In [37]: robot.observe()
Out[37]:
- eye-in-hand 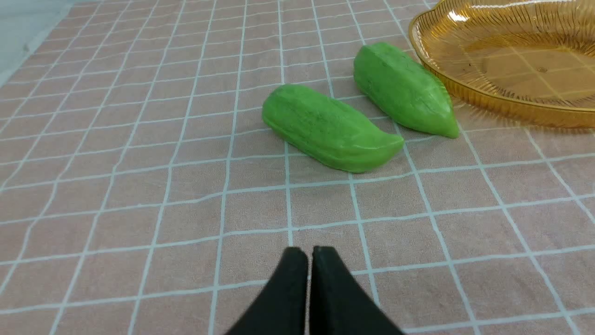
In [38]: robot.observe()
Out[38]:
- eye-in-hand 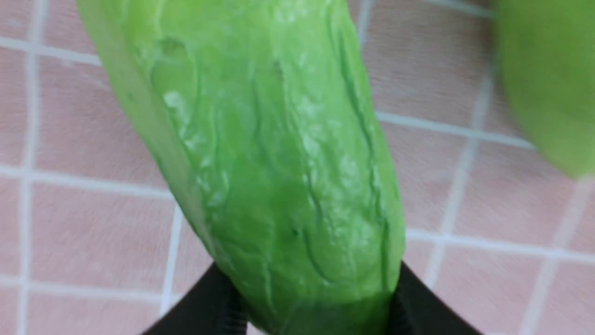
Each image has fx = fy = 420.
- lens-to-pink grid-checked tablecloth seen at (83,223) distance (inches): 5
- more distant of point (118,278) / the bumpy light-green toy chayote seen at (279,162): point (118,278)
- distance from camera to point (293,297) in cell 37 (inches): 3
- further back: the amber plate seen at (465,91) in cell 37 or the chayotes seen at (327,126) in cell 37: amber plate
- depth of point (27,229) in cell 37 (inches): 12
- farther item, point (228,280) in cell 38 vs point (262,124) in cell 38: point (228,280) in cell 38
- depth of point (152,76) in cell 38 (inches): 3
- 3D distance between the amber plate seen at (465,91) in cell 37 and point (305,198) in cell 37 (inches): 7
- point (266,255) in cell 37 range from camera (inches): 11
